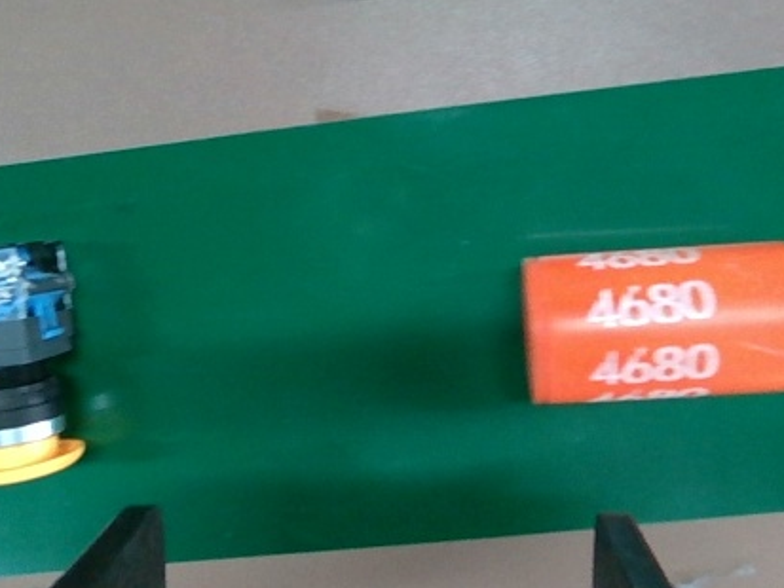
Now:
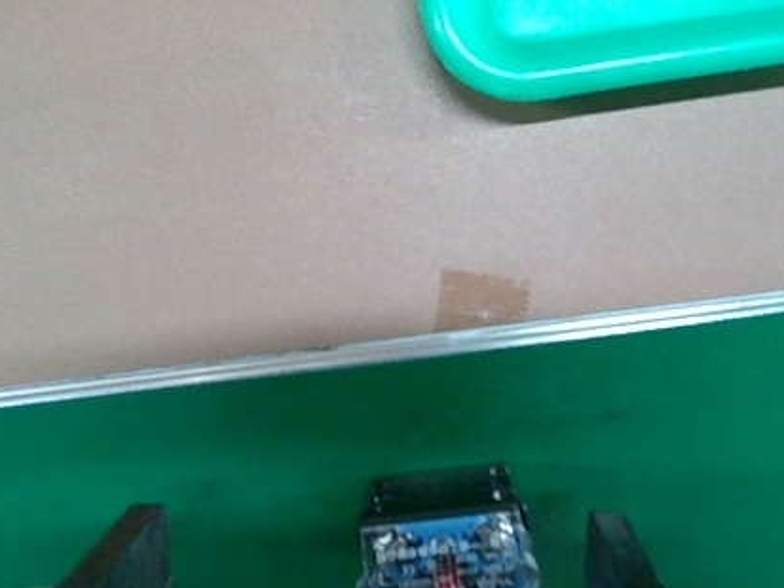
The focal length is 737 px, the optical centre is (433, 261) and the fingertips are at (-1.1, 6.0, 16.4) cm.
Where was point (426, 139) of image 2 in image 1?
[300, 8]
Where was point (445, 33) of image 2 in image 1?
out of view
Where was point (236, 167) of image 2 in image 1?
[153, 30]
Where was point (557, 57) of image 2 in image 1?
out of view
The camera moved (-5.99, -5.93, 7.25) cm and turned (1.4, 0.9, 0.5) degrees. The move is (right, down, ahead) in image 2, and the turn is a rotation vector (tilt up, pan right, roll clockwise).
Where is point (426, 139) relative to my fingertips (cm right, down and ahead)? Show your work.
Match in image 1: (300, 8)
Lens distortion: small
Corrected for the turn = (300, 8) rotated by (-1.4, -0.9, -0.5) degrees = (287, 28)
Disparity in x = 287 - 426 = -139 px
Pixels from centre = 287 - 433 = -146 px
Depth = (focal length * move right - pixels from centre * move ahead) / disparity = (737 * (-5.99) - (-146) * 7.25) / (-139) = (-4414.63 - (-1058.5)) / (-139) = -3356.13 / (-139) = 24.1 cm
Right of the camera = (x - centre x) * depth / focal length = (426 - 433) * 24.1 / 737 = -0.2 cm
Down from the camera = (y - centre y) * depth / focal length = (139 - 261) * 24.1 / 737 = -4.0 cm
Offset = (right, down, depth) - fingertips = (-0.2, -4.0, 24.1) - (-1.1, 6.0, 16.4) = (0.9, -10.0, 7.7) cm
Between the fingers? no
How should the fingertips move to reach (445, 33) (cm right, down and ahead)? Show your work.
Match in image 1: out of view, so can't triangulate
Estimated depth ~ 21.3 cm
Right of the camera = (x - centre x) * depth / focal length = (445 - 433) * 21.3 / 737 = 0.3 cm
Down from the camera = (y - centre y) * depth / focal length = (33 - 261) * 21.3 / 737 = -6.6 cm
Offset = (right, down, depth) - fingertips = (0.3, -6.6, 21.3) - (-1.1, 6.0, 16.4) = (1.4, -12.6, 4.9) cm
Between the fingers? no
